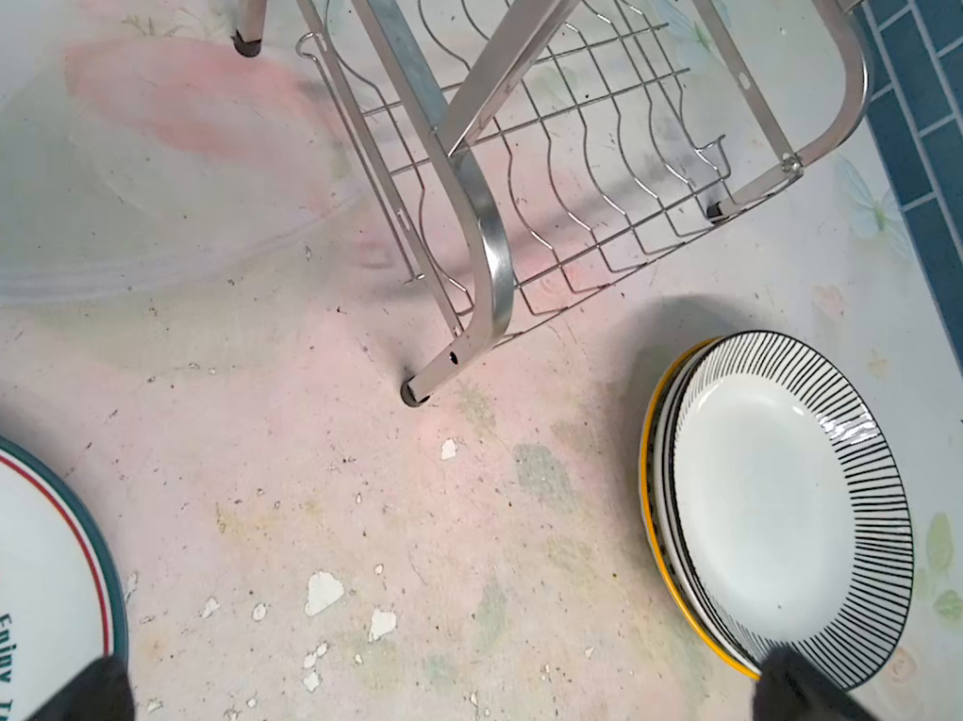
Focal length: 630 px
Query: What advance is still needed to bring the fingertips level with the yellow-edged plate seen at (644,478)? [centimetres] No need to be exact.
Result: 23
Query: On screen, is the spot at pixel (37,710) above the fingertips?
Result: no
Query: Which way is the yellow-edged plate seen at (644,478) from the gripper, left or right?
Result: right
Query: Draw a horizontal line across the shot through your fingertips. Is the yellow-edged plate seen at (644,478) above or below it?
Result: above
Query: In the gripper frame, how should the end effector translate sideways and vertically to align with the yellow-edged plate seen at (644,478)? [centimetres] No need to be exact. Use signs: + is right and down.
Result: [12, 17]
